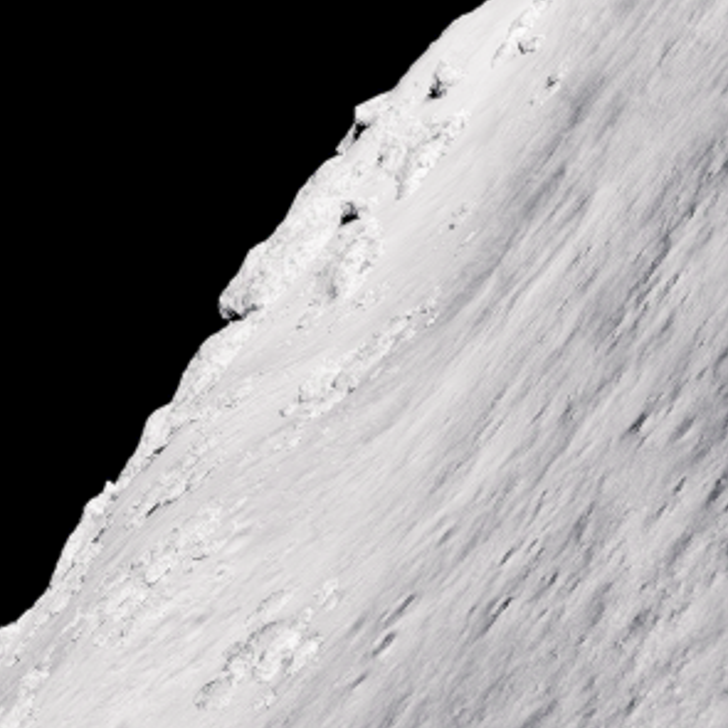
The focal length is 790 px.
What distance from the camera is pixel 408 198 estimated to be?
70.5m

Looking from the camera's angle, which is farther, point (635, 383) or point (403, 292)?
point (403, 292)

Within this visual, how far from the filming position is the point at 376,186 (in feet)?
263

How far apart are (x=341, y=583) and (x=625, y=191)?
1617 cm

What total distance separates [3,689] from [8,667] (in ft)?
10.4

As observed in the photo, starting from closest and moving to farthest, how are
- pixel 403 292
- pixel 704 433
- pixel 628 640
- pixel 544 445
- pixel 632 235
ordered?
pixel 628 640 < pixel 704 433 < pixel 544 445 < pixel 632 235 < pixel 403 292

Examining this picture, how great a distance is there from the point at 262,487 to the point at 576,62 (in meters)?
44.5

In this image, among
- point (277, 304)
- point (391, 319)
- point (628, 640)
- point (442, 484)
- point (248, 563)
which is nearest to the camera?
point (628, 640)

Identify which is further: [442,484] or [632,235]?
[632,235]

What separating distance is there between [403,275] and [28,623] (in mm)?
33024

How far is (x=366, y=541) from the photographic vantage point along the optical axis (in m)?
23.3

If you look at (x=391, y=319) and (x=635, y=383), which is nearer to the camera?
(x=635, y=383)

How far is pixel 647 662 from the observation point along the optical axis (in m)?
10.5

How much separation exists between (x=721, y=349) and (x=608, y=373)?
360 cm

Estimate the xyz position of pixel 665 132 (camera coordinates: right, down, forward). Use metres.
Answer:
(9.84, -7.54, 29.71)

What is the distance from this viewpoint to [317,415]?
36.9m

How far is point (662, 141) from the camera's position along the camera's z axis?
29.1 m

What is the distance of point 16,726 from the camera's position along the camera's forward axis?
29403 mm

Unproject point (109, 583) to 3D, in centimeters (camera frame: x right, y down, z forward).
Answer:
(-1193, 1027, 3467)

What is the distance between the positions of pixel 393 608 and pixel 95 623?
1895 centimetres

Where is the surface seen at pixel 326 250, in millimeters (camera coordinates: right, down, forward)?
(-3791, -9757, 72876)

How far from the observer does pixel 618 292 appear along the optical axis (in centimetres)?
2211

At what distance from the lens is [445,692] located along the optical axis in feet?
46.0
